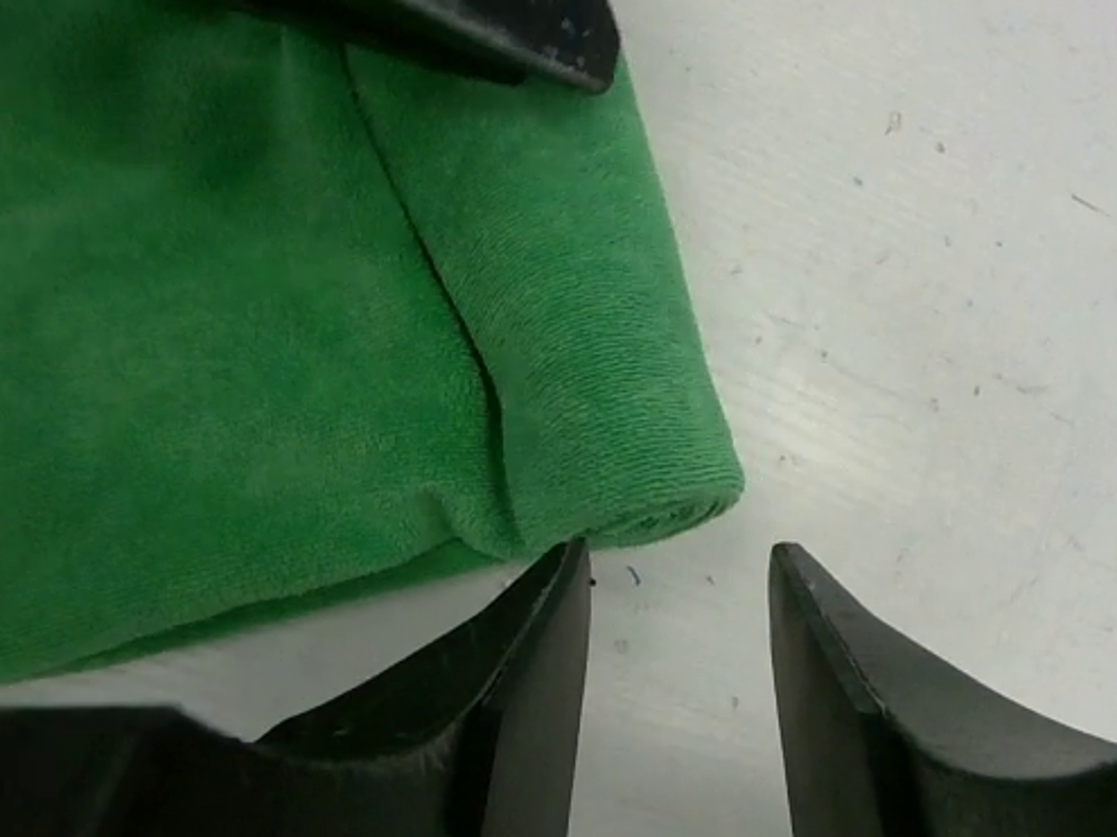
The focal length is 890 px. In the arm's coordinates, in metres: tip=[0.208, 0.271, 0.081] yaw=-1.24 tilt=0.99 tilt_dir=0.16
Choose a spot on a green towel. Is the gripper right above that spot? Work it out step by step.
Green towel: at (233, 409)
Spot straight below the gripper: (609, 557)
Gap right in the picture ≈ -0.081 m
Gap up in the picture ≈ 0.030 m
Picture right, in the arm's axes = (cos(yaw), sin(yaw)) = (cos(-1.24), sin(-1.24)) = (0.325, -0.946)
Picture up, in the arm's axes = (-sin(yaw), cos(yaw)) = (0.946, 0.325)
Move = gap right × picture right + gap up × picture up = -0.081 × (0.325, -0.946) + 0.030 × (0.946, 0.325) = (0.002, 0.086) m
Target = tip + move = (0.208, 0.271) + (0.002, 0.086) = (0.210, 0.357) m
Length of the move = √(0.002² + 0.086²) = 0.086 m
Lined up (within 0.02 m)? 0.086 ≥ 0.02, so no
